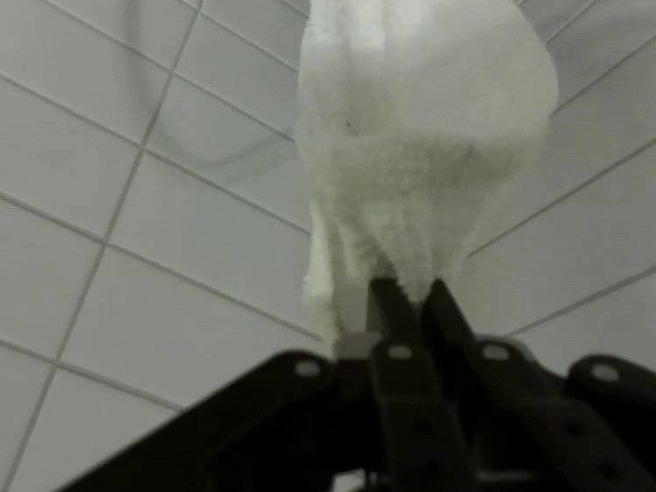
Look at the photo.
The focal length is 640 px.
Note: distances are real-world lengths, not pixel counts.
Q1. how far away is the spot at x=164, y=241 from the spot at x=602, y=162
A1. 24.9 cm

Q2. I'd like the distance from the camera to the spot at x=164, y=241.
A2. 37.3 cm

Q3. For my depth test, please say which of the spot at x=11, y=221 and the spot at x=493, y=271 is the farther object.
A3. the spot at x=493, y=271

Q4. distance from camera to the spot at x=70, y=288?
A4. 32.9 cm

